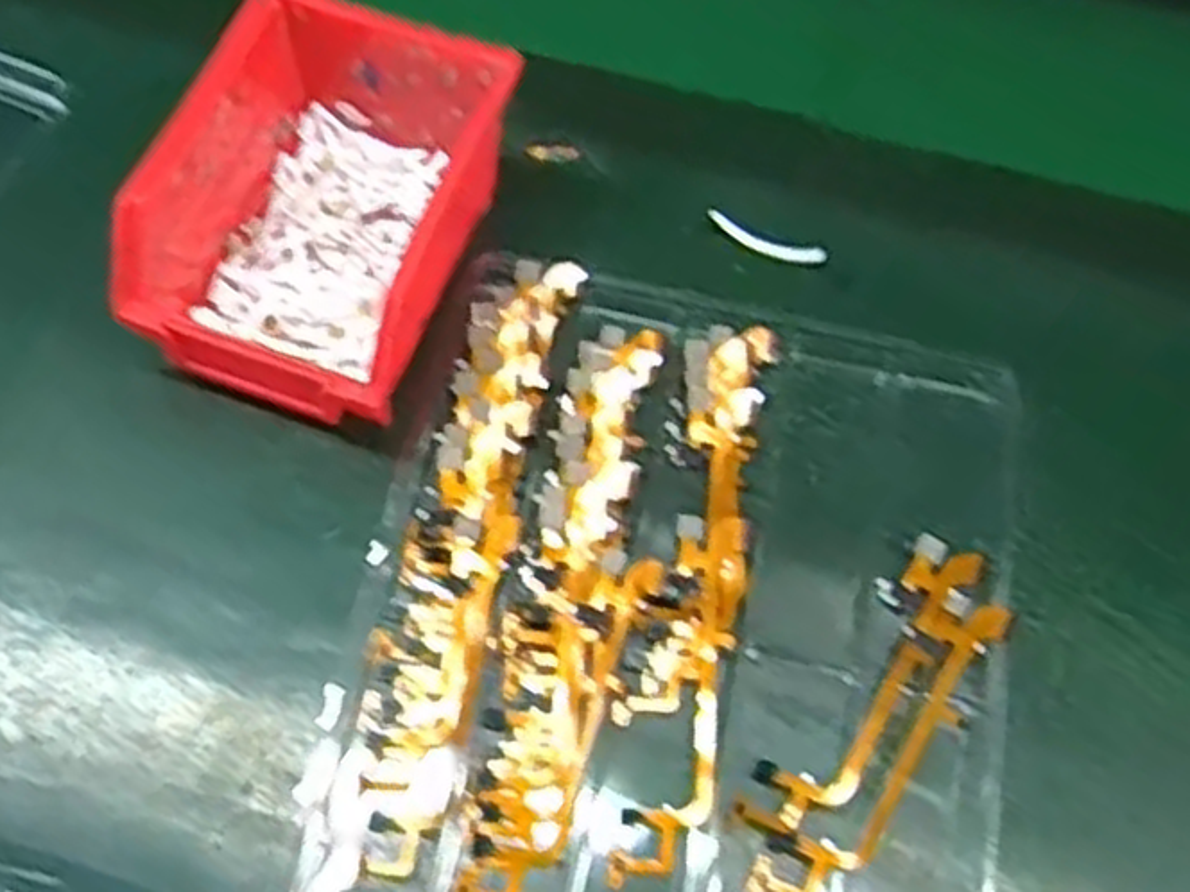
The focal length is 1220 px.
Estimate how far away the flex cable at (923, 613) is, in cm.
41.1
